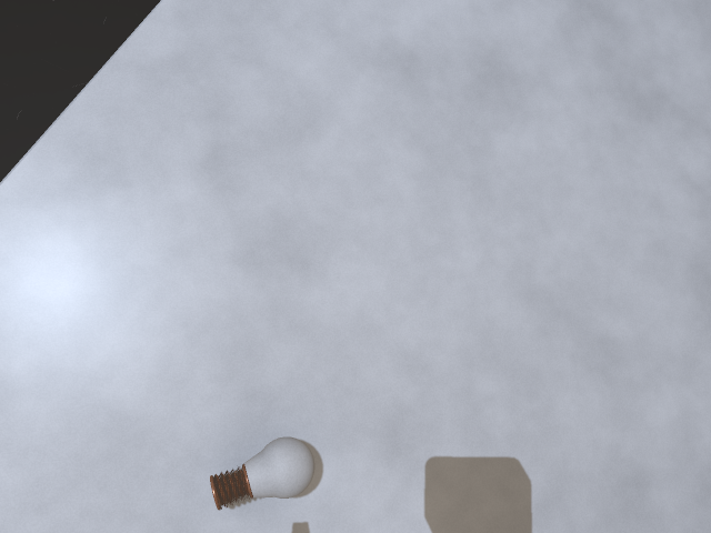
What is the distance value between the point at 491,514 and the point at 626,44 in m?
0.324

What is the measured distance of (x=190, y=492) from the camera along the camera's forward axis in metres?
0.269

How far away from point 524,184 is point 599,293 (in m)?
0.082

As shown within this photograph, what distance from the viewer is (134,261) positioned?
285 mm

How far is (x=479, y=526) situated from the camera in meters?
0.296

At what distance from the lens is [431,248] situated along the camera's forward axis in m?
0.321

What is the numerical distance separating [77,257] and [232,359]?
9.5 cm

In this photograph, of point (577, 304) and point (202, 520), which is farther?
point (577, 304)

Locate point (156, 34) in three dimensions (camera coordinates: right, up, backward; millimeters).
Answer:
(-114, 132, -311)

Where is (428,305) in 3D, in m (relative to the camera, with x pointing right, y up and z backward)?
(0.042, -0.023, -0.314)

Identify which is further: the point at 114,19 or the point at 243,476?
the point at 114,19

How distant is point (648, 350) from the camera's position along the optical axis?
338 mm

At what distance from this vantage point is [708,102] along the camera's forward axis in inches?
15.22

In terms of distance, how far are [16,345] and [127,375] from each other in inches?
2.12

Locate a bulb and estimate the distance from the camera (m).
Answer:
(267, 473), 0.255 m

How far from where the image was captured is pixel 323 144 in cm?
31.9

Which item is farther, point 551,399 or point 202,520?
point 551,399

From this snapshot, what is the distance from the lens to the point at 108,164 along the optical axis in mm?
291
